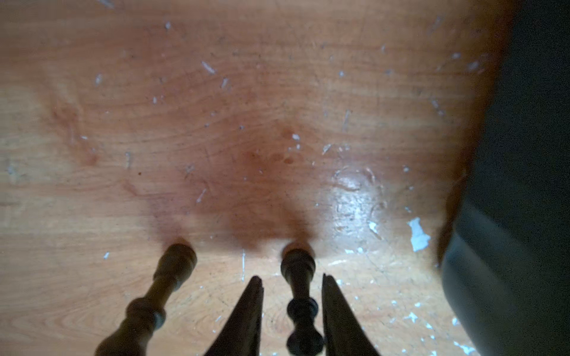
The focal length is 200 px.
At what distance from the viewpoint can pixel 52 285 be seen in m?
0.12

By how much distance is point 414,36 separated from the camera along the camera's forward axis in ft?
0.23

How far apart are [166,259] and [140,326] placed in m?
0.03

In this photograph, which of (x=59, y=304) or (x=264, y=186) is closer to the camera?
(x=264, y=186)

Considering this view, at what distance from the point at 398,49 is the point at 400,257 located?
93 millimetres

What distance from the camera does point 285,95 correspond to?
0.08 m

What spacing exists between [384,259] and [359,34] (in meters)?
0.10

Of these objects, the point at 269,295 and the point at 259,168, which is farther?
the point at 269,295

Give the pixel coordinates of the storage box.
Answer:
(493, 292)

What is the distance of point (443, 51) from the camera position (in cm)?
7.3

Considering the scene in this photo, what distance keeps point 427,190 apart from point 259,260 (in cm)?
8.9

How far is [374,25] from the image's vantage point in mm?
70

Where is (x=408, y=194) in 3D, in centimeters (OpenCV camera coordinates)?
(5.6, 1.0, 9.3)

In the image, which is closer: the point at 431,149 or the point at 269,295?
the point at 431,149

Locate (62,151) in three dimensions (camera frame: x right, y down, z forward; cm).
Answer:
(-9.8, -0.9, 8.7)

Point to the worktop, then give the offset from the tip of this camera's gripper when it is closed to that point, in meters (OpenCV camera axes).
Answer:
(185, 92), offset (-0.040, -0.080, -0.017)

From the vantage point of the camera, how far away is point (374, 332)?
12.8cm

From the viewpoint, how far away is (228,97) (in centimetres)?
7.9

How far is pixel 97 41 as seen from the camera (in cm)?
7.2
